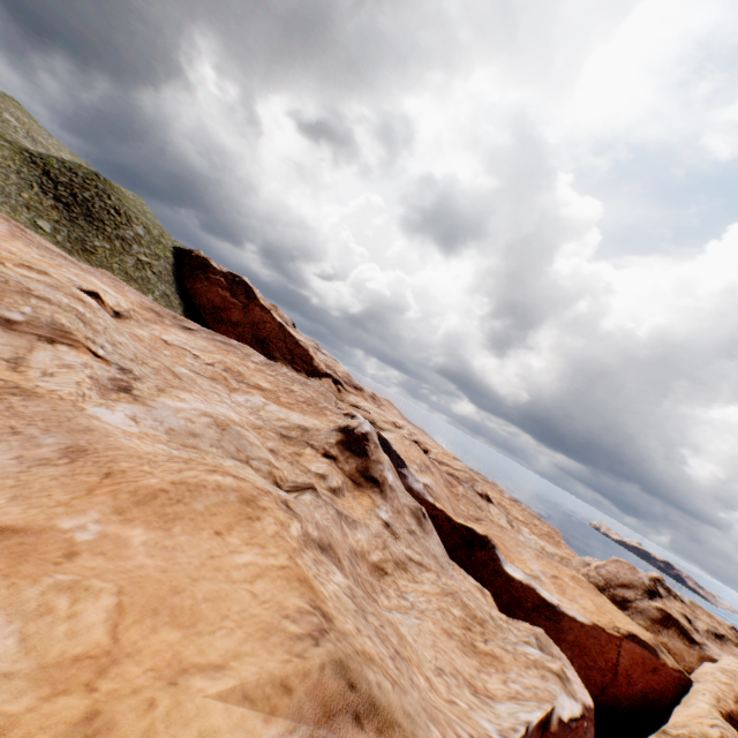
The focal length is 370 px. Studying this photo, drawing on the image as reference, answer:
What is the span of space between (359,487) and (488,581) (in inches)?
535

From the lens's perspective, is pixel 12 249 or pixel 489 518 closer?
pixel 12 249

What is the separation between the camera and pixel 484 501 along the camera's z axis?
129 feet

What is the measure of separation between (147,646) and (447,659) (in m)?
8.38

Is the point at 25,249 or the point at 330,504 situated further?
the point at 25,249

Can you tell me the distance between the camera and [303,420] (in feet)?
84.0

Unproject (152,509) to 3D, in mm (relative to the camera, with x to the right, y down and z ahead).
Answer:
(-4179, 2708, 7133)

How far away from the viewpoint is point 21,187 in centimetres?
3366

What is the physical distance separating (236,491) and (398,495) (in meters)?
14.5

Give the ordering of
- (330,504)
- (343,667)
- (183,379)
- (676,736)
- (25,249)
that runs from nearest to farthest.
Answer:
(343,667) → (330,504) → (183,379) → (676,736) → (25,249)

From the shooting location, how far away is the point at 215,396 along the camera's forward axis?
20.3 metres

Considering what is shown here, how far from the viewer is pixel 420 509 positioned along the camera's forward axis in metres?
22.3

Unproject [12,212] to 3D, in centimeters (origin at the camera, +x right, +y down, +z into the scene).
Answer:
(-2903, -1271, 3002)

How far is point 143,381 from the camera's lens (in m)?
13.8

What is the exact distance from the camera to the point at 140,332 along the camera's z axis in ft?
77.9

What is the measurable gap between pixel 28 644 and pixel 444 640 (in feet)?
33.9

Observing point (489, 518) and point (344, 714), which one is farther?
point (489, 518)

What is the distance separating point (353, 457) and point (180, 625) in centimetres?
1630

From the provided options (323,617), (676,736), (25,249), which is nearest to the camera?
(323,617)

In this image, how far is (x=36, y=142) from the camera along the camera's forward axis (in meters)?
56.7

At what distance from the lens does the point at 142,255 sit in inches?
1596

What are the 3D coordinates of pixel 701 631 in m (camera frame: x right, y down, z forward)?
(35.13, 27.70, 38.97)

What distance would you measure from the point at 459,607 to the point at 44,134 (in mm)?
90744
